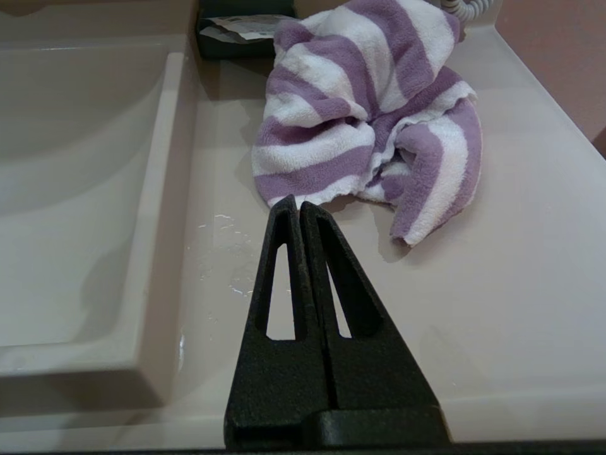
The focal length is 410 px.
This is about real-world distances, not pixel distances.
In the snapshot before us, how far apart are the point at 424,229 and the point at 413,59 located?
0.417ft

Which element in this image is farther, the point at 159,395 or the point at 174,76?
the point at 174,76

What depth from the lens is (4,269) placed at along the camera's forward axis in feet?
1.082

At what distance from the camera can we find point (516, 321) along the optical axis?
264mm

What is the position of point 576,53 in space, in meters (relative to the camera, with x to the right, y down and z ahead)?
(0.349, -0.223, 0.545)

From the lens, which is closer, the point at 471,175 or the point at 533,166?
the point at 471,175

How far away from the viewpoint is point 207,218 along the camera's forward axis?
1.019 feet

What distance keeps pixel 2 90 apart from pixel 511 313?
485mm

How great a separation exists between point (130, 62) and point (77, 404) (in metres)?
0.301

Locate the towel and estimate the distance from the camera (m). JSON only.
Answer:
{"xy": [365, 119], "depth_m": 0.325}

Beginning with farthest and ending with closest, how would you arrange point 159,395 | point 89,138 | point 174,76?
point 89,138, point 174,76, point 159,395

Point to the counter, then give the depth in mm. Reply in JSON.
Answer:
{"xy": [529, 285], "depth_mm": 281}

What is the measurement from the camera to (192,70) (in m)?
0.386

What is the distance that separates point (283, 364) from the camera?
0.078m

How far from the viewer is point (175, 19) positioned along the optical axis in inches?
15.33

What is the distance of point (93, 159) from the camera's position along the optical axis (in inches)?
15.45

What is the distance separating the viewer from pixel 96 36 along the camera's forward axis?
376 millimetres

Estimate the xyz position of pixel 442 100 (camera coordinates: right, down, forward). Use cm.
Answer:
(10.9, -10.0, 32.9)

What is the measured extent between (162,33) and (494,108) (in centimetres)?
32.2
